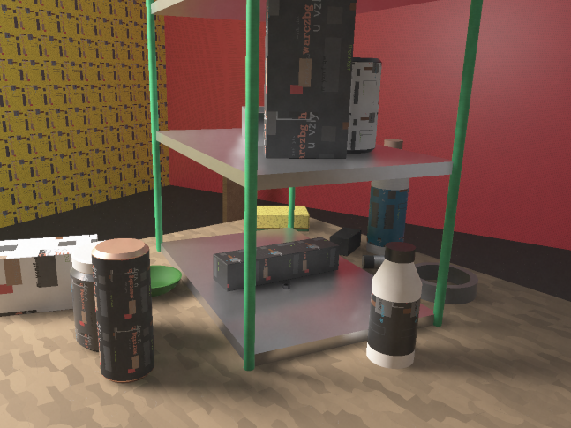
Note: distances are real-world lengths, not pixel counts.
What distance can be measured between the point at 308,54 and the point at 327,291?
0.308 metres

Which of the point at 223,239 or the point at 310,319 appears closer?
the point at 310,319

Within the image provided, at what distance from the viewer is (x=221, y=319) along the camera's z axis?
591mm

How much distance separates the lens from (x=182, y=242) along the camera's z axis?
2.813 ft

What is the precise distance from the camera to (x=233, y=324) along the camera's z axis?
582 mm

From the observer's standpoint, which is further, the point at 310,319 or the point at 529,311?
the point at 529,311

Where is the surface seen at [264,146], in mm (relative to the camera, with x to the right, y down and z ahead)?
(-24, -78, 581)

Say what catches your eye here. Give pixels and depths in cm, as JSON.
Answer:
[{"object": "box", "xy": [32, 274], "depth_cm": 60.6}, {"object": "bottle", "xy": [394, 308], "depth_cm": 51.5}]

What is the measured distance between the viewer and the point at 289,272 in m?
0.713

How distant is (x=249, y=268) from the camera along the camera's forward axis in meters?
0.487

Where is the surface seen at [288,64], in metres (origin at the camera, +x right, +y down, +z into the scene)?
(0.003, -0.158, 0.540)

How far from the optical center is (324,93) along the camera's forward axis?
1.814 ft

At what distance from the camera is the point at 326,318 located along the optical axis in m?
0.606

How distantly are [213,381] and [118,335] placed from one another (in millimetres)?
103

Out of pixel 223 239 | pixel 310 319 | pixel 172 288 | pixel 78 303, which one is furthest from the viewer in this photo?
pixel 223 239

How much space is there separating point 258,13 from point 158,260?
48.7cm

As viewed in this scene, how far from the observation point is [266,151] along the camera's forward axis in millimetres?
562

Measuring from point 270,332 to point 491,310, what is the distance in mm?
306
